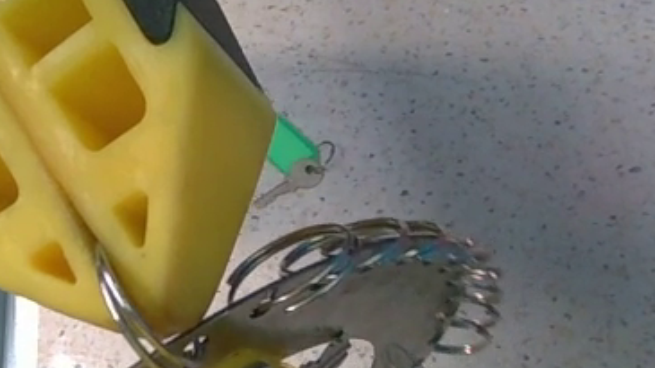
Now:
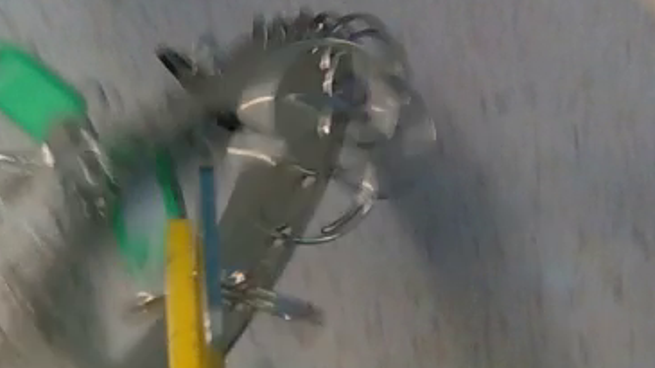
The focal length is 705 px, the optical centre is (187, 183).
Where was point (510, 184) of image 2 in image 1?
[639, 230]
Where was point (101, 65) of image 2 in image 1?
[333, 131]
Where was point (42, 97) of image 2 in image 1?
[292, 149]
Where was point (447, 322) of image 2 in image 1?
[579, 319]
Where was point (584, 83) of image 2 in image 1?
out of view
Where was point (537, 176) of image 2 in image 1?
out of view
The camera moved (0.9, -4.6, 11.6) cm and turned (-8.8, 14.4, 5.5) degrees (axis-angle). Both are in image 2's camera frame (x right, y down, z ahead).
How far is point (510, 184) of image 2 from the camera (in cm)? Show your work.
Same point in image 1: (639, 230)
Lens distortion: small
Corrected for the turn = (639, 230) rotated by (8.8, -14.4, -5.5) degrees = (419, 91)
Shift in y = 91 − 184 = -93 px
Pixels from centre = 91 − 183 = -92 px
Depth = (focal length × move down − pixels from centre × move ahead) ÷ shift = (705 × (-4.6) − (-92) × 11.6) ÷ (-93) = (-3243 − (-1067.2)) ÷ (-93) = -2175.8 ÷ (-93) = 23.4 cm
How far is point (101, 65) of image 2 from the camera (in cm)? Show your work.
Same point in image 1: (333, 131)
Lens distortion: small
Corrected for the turn = (333, 131) rotated by (8.8, -14.4, -5.5) degrees = (144, 16)
Shift in y = 16 − 65 = -49 px
Pixels from centre = 16 − 183 = -167 px
Depth = (focal length × move down − pixels from centre × move ahead) ÷ shift = (705 × (-4.6) − (-167) × 11.6) ÷ (-49) = (-3243 − (-1937.2)) ÷ (-49) = -1305.8 ÷ (-49) = 26.6 cm
